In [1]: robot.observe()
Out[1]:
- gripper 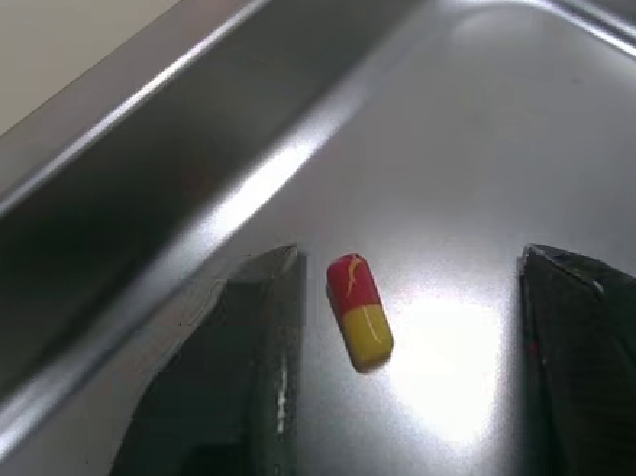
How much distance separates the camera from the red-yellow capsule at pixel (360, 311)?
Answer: About 9 cm.
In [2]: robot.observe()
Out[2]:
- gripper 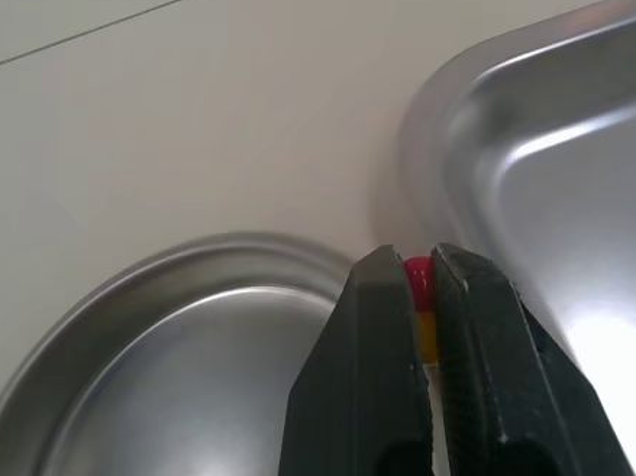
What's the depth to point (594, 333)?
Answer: About 15 cm.
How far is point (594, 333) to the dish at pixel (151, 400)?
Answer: About 12 cm.
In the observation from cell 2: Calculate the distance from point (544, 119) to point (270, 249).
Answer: About 10 cm.
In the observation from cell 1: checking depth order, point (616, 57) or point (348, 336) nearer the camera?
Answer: Point (348, 336).
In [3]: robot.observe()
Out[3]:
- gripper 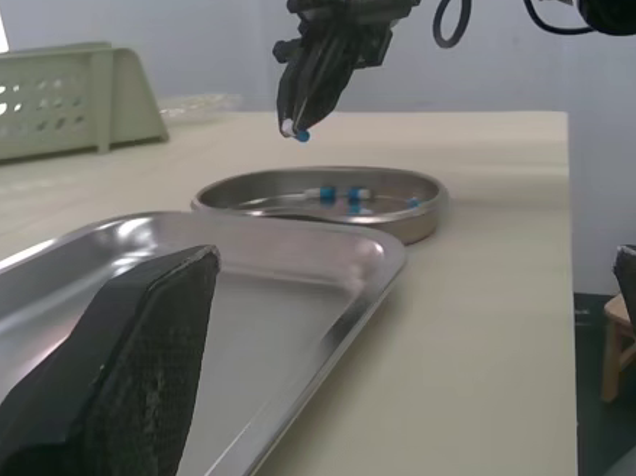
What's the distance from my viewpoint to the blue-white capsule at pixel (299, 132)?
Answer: About 39 cm.
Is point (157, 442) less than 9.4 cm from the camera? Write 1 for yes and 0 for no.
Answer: 1
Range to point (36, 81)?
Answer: About 64 cm.
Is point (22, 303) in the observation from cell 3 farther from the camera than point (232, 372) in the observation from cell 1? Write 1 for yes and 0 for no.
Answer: 1
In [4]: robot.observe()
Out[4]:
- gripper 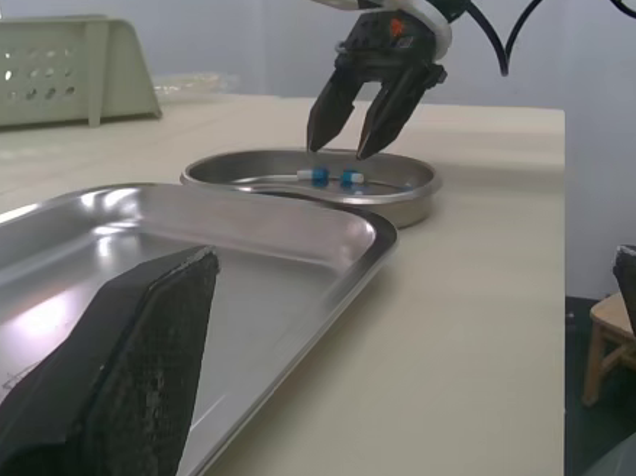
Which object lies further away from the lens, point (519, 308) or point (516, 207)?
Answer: Point (516, 207).
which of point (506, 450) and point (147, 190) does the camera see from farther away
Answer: Point (147, 190).
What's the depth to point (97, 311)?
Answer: About 7 cm.
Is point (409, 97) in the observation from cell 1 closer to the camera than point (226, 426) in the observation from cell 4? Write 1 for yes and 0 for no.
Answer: 1
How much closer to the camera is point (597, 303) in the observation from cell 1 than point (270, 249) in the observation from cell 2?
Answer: 9 cm.
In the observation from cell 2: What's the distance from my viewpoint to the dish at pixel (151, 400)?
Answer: About 17 cm.
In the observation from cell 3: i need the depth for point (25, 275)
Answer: About 33 cm.
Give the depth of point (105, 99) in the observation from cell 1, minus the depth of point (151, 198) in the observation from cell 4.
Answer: -26 cm.
